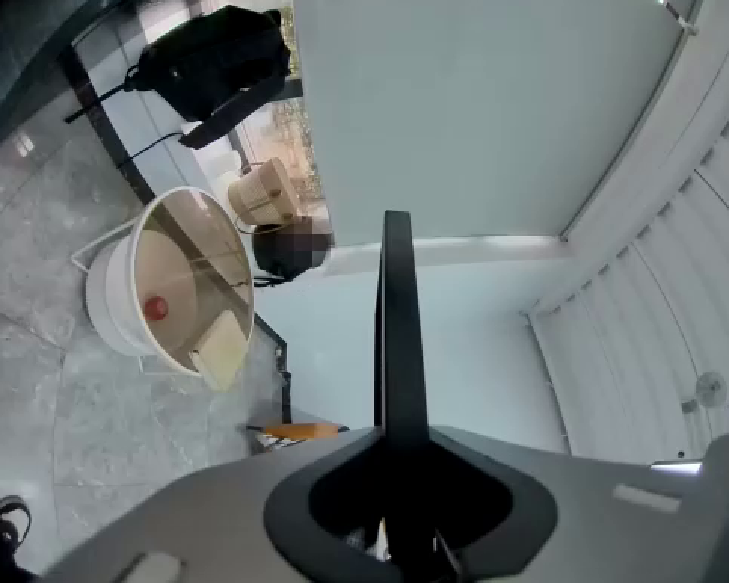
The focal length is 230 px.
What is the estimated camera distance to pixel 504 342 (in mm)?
2044

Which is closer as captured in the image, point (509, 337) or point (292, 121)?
point (292, 121)

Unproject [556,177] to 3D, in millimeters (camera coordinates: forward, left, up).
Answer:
(1015, -1106, 737)

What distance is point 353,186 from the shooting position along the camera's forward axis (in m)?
1.131

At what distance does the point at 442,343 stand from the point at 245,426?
72.27 inches

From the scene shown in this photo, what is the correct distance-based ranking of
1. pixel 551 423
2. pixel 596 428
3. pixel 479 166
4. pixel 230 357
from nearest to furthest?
pixel 230 357 → pixel 479 166 → pixel 596 428 → pixel 551 423

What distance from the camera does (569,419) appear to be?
1463 millimetres

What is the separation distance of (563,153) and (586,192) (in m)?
0.458

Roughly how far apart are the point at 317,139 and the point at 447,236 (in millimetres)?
974

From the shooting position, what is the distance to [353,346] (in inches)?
86.76

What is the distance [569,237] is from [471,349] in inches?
54.22

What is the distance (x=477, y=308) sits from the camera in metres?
1.959

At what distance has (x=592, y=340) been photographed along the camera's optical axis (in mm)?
1379

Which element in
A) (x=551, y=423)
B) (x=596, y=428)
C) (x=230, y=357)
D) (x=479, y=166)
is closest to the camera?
(x=230, y=357)

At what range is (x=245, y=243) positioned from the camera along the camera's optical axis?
1.120m

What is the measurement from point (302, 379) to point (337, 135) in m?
1.965

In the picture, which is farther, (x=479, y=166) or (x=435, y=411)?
(x=435, y=411)

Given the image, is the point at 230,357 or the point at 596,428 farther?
the point at 596,428

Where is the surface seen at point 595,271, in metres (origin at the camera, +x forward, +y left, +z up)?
(1.327, -1.909, 0.237)

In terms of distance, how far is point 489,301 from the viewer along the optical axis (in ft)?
6.030

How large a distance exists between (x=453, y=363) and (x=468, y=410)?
1.555 feet

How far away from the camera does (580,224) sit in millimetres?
1235

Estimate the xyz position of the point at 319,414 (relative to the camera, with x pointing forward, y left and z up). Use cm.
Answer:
(191.8, 44.7, -110.4)
